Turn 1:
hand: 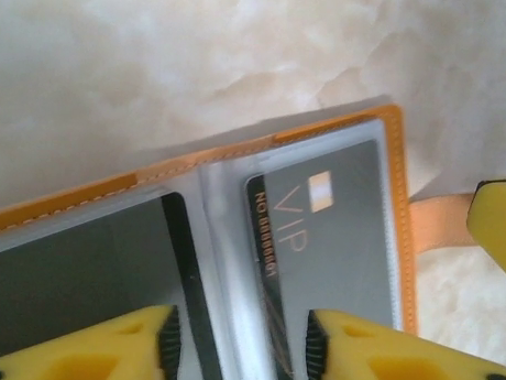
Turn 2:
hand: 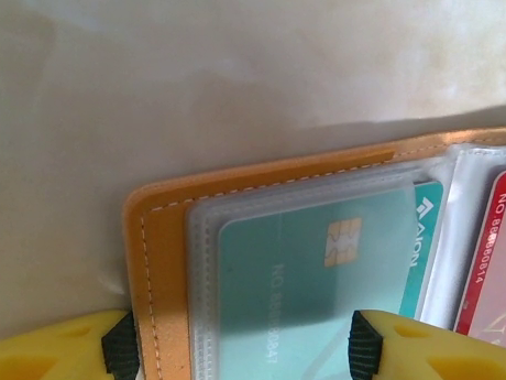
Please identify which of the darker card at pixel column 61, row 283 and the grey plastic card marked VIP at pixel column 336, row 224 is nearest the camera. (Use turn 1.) The darker card is closer.
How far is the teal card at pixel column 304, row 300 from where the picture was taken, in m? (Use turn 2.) Somewhere near 0.096 m.
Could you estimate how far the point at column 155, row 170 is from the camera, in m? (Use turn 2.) 0.080 m from the camera.
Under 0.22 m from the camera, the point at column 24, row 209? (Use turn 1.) yes
